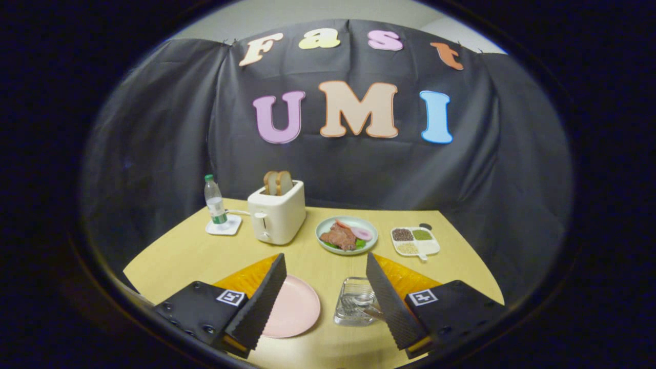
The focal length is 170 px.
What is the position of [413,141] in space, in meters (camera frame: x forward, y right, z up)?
(0.646, 0.359, 0.252)

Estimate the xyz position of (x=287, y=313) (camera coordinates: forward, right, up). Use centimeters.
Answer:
(24.5, -9.0, -28.7)

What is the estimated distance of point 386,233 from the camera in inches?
21.66

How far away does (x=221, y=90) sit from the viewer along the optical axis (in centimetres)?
64.6

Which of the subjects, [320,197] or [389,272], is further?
[320,197]

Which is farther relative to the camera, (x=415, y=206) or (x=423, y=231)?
(x=415, y=206)

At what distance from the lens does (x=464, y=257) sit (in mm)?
372

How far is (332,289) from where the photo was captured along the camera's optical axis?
32.8 centimetres

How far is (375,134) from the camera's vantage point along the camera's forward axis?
0.666m

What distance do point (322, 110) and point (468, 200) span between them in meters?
0.881

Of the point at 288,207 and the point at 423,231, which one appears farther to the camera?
the point at 423,231

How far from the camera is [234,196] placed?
901mm

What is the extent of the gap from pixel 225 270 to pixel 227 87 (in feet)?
3.432

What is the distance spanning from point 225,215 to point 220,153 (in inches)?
20.45

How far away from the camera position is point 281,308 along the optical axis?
25.5cm

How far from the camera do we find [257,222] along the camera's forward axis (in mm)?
452

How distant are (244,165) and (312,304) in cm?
81.8

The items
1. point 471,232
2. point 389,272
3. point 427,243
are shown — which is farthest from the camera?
point 471,232

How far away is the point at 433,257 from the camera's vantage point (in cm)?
40.4

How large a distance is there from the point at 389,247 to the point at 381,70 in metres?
0.833

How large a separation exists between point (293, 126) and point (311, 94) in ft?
0.647

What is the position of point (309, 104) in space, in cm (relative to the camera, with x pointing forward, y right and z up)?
(65.5, -10.0, 44.4)

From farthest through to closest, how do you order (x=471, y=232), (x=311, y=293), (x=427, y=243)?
1. (x=471, y=232)
2. (x=427, y=243)
3. (x=311, y=293)
